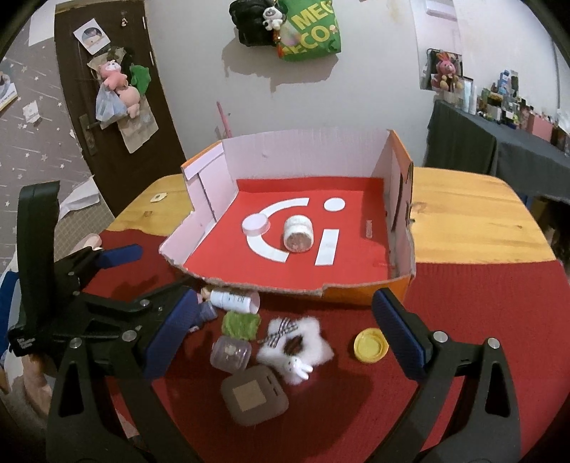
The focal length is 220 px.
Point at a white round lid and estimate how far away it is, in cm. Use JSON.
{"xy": [255, 224], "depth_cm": 30.6}
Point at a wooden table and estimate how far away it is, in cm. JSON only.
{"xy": [470, 217], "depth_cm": 25.5}
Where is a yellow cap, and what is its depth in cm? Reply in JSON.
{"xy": [370, 344], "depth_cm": 16.0}
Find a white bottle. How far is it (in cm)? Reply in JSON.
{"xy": [234, 300], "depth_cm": 20.1}
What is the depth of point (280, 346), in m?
0.168
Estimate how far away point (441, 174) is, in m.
0.356
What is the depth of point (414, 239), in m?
0.250
